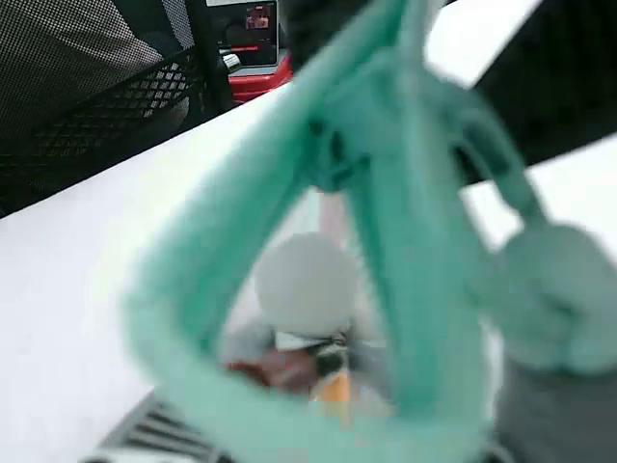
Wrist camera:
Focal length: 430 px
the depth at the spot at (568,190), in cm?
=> 31.9cm.
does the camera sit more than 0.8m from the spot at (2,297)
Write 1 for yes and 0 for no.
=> 0
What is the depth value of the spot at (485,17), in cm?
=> 54.3cm.
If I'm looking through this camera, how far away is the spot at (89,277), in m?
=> 0.356m.
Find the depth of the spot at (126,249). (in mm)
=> 371mm.
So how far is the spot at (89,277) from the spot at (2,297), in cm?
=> 7.6cm.
